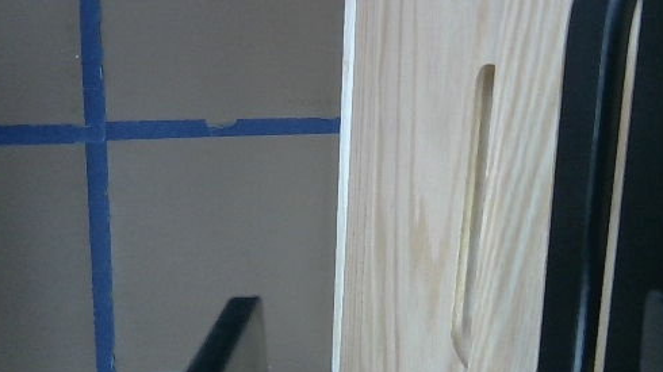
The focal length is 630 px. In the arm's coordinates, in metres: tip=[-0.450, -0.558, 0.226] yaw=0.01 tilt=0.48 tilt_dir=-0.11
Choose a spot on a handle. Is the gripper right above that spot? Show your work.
Handle: at (586, 242)
Spot straight below the gripper: (250, 139)
Gap right in the image ≈ 0.018 m
Gap up in the image ≈ 0.025 m (measured parallel to the ground, though from here the point appears below the landing spot)
Image right, in the arm's axes = (cos(yaw), sin(yaw)) = (cos(0.01), sin(0.01)) = (1.000, 0.010)
Image up, in the arm's axes = (-sin(yaw), cos(yaw)) = (-0.010, 1.000)
Move = gap right × image right + gap up × image up = 0.018 × (1.000, 0.010) + 0.025 × (-0.010, 1.000) = (0.018, 0.025) m
New position = tip + move = (-0.450, -0.558) + (0.018, 0.025) = (-0.432, -0.533) m
Length of the move = √(0.018² + 0.025²) = 0.031 m
Lined up (within 0.02 m)? 0.031 ≥ 0.02, so no
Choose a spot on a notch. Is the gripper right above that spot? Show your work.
Notch: at (475, 217)
Spot straight below the gripper: (250, 139)
Gap right in the image ≈ 0.055 m
Gap up in the image ≈ -0.009 m
Image right, in the arm's axes = (cos(yaw), sin(yaw)) = (cos(0.01), sin(0.01)) = (1.000, 0.010)
Image up, in the arm's axes = (-sin(yaw), cos(yaw)) = (-0.010, 1.000)
Move = gap right × image right + gap up × image up = 0.055 × (1.000, 0.010) + (-0.009) × (-0.010, 1.000) = (0.055, -0.008) m
New position = tip + move = (-0.450, -0.558) + (0.055, -0.008) = (-0.395, -0.566) m
Length of the move = √(0.055² + (-0.008)²) = 0.056 m
Lined up (within 0.02 m)? 0.056 ≥ 0.02, so no
